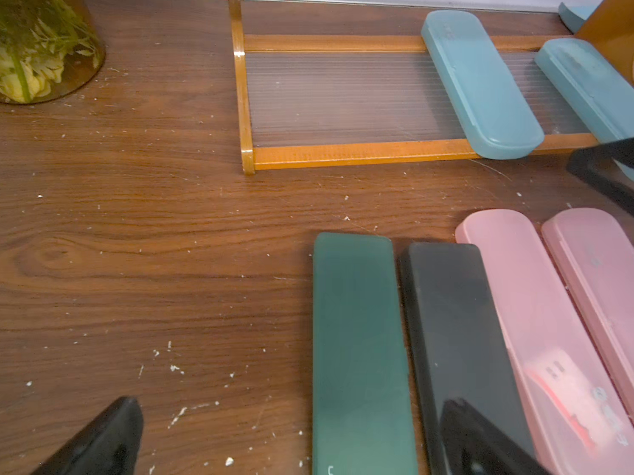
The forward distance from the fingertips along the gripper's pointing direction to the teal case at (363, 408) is 0.07 m.
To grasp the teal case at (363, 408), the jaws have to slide right.
